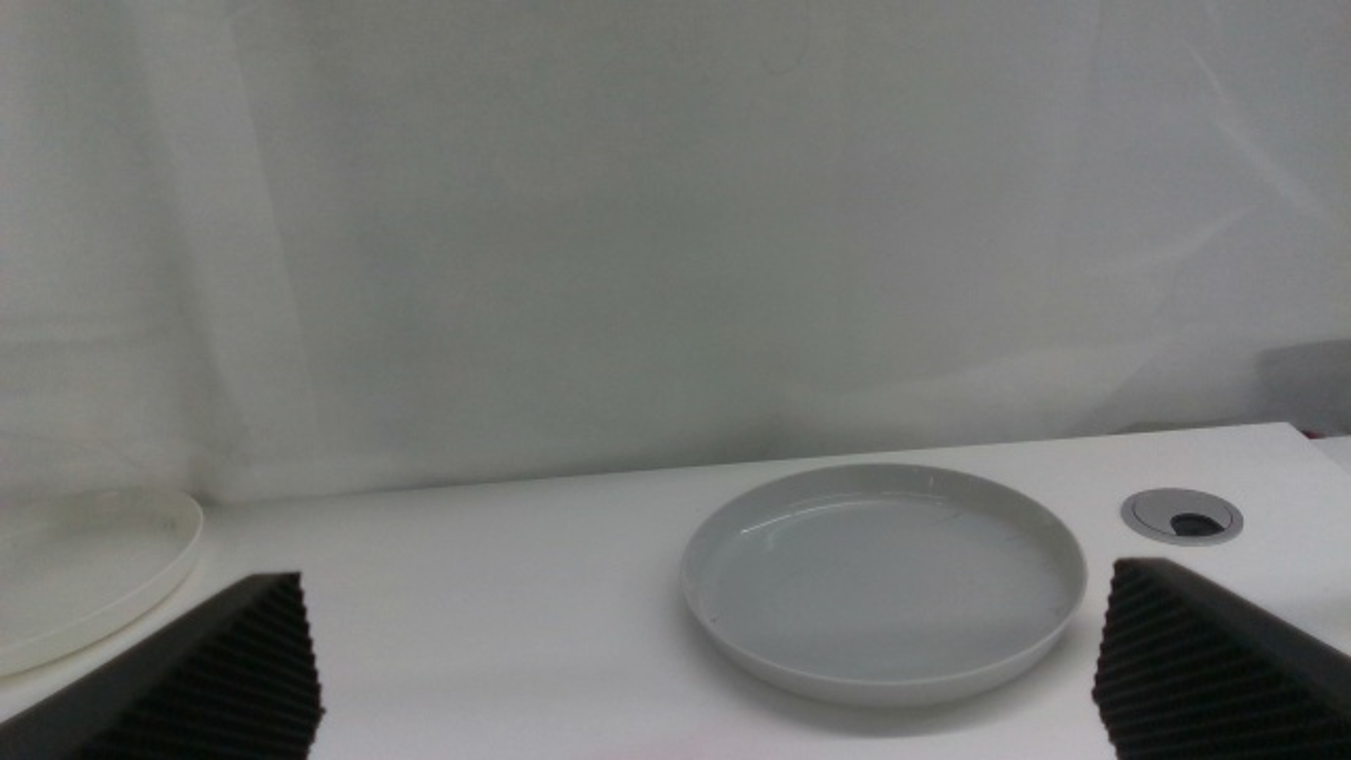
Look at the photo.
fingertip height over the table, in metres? 0.198 meters
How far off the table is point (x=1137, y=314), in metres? 0.065 meters
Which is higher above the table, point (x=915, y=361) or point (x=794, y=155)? Point (x=794, y=155)
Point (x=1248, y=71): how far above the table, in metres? 0.206 meters
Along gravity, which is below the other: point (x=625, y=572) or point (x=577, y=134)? Point (x=625, y=572)
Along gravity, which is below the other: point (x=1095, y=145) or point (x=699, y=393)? Point (x=699, y=393)
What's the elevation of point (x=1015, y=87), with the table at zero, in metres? 0.212 meters
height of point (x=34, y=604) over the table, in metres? 0.000 meters
